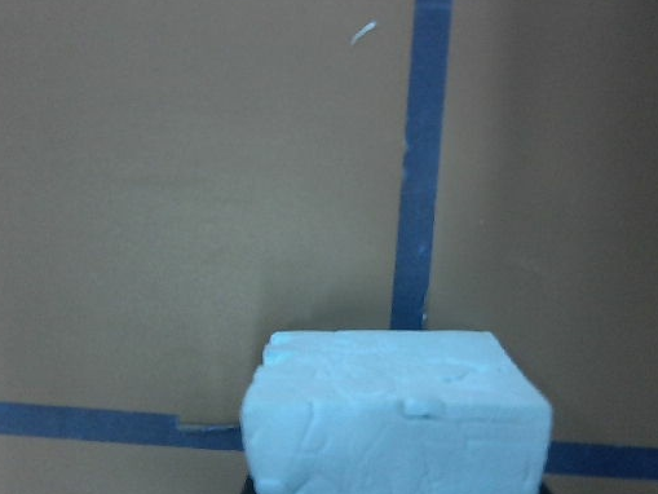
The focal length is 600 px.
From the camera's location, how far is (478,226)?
16.3 centimetres

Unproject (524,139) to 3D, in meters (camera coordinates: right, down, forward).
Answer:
(0.052, -0.029, 0.160)

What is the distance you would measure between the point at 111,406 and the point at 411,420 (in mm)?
100

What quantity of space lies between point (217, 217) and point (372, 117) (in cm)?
5.0

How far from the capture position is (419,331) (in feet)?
0.51

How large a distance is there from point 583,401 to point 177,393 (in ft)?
0.38

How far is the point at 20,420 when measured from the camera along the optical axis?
0.18 m

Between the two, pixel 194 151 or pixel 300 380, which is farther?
pixel 194 151

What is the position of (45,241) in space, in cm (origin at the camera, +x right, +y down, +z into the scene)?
(-7.9, -0.2, 16.9)

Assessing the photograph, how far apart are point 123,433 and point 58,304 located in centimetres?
4.2

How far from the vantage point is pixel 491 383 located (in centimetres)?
12.3

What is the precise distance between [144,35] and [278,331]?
88mm

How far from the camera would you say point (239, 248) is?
0.548 feet

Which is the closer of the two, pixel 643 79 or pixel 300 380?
pixel 300 380

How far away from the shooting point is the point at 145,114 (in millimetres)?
164

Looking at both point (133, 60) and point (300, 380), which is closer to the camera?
point (300, 380)

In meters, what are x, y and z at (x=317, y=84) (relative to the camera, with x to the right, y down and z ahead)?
(-0.003, -0.043, 0.161)

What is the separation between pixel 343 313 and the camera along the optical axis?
168 mm

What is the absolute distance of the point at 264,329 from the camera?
0.556 feet

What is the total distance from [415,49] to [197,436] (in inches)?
4.89

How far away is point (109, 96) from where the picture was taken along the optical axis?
0.537ft
